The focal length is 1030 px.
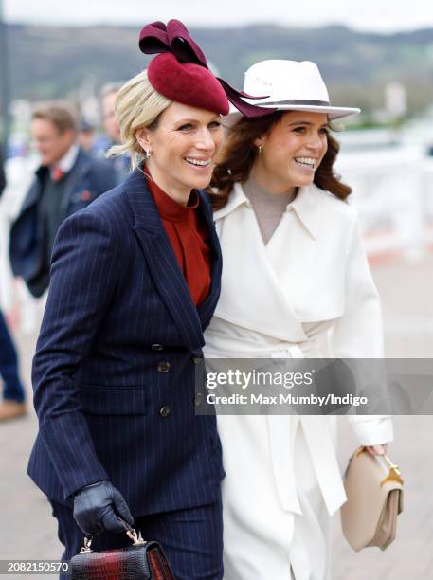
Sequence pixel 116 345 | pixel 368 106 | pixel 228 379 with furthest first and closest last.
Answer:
pixel 368 106
pixel 228 379
pixel 116 345

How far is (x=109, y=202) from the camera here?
8.20 ft

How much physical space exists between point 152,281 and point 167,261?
6 centimetres

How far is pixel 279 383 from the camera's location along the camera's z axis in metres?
2.98

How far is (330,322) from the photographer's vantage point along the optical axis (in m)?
3.05

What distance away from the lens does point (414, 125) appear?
34.2m

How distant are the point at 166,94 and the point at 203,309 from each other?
1.80ft

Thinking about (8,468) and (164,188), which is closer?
(164,188)

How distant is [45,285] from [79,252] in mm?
3273

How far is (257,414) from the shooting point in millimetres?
2967

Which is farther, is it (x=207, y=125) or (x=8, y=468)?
(x=8, y=468)

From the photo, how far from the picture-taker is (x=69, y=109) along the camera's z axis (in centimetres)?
606

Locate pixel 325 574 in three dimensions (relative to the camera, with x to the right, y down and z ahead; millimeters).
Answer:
(316, 826, 2994)

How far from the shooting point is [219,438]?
2.85 m

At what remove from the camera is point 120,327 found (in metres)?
2.46

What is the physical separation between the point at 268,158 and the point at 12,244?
2.93 m

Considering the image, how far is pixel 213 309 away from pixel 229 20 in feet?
62.1

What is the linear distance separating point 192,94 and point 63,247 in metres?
0.48

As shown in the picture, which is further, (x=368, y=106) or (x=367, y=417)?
(x=368, y=106)

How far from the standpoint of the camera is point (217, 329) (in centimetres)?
296

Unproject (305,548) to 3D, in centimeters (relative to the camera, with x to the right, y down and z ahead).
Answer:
(25, 73, 292)

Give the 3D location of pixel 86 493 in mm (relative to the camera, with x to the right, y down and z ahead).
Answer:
(-290, 453, 2303)

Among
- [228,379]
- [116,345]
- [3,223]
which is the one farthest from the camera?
[3,223]
